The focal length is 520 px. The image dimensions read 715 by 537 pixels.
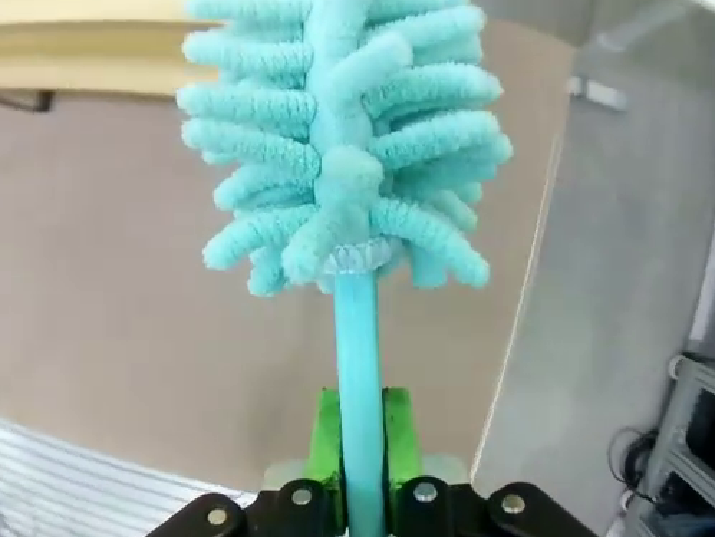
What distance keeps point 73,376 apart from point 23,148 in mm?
293

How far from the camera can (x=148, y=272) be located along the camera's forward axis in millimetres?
562

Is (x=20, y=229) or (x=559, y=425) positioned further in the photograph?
(x=559, y=425)

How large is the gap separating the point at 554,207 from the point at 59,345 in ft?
4.26

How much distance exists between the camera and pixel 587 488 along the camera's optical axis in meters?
1.53

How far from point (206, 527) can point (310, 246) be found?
60 millimetres

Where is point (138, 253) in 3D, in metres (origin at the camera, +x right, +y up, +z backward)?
(-0.250, 0.018, -0.560)

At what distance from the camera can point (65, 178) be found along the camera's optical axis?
0.55 metres

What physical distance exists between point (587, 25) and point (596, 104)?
0.24m

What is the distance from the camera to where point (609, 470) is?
1.52 m

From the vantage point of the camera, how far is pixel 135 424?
58.4cm

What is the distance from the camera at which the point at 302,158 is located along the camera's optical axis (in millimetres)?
107

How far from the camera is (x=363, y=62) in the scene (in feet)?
0.33

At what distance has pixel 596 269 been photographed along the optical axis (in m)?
1.44

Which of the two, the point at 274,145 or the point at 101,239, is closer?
the point at 274,145

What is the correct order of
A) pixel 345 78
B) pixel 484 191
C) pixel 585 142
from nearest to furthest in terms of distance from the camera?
pixel 345 78, pixel 484 191, pixel 585 142

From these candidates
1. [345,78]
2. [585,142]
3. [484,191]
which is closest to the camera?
[345,78]

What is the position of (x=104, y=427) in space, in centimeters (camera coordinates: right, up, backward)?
(-32.2, -19.9, -58.6)

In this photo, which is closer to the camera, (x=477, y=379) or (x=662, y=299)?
(x=477, y=379)

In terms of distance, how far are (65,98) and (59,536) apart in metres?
0.76

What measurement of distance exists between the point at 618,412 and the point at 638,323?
0.30 m

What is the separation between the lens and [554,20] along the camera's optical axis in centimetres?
131.9

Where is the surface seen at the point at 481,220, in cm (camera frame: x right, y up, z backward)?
(13.4, 5.2, -54.8)
